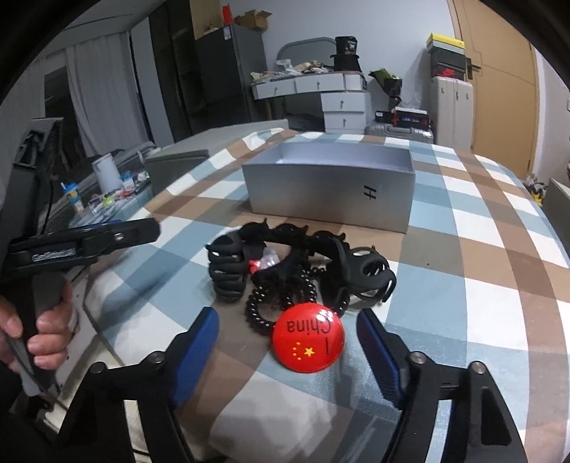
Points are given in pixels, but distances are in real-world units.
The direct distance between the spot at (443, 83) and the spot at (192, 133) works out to 257 cm.
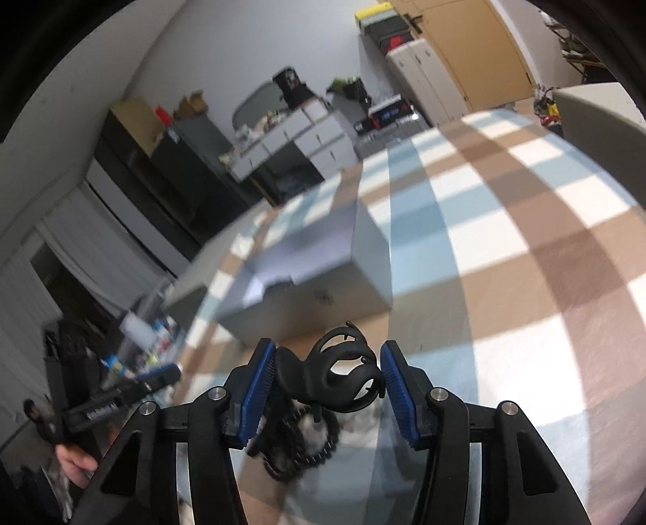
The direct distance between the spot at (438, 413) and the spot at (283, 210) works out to 68 cm.
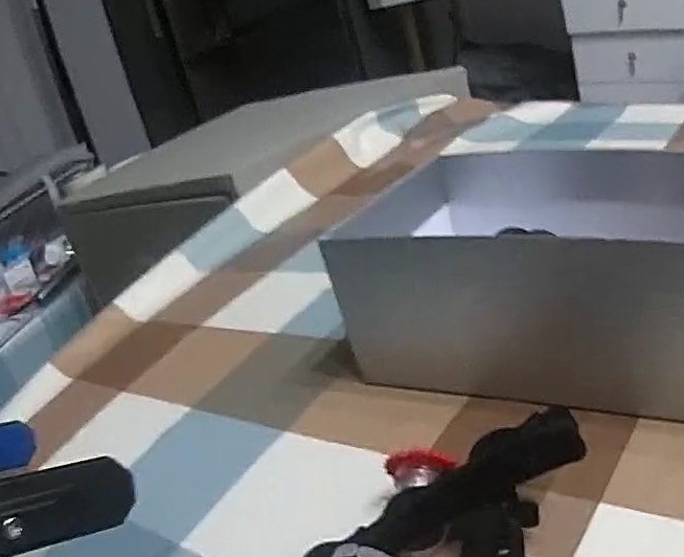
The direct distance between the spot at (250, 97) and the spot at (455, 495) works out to 243 cm.
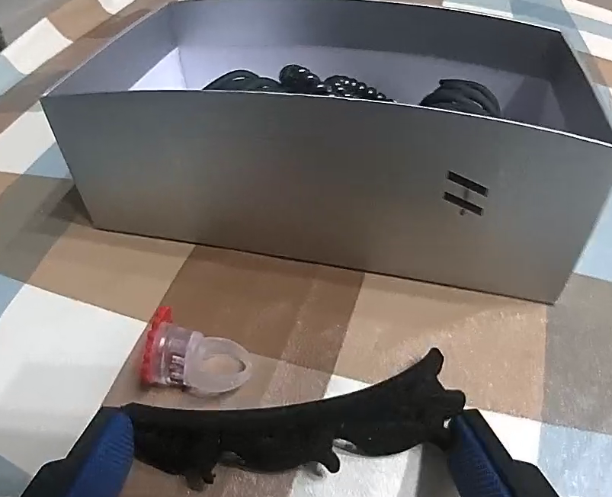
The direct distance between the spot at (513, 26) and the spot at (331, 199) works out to 11 cm.
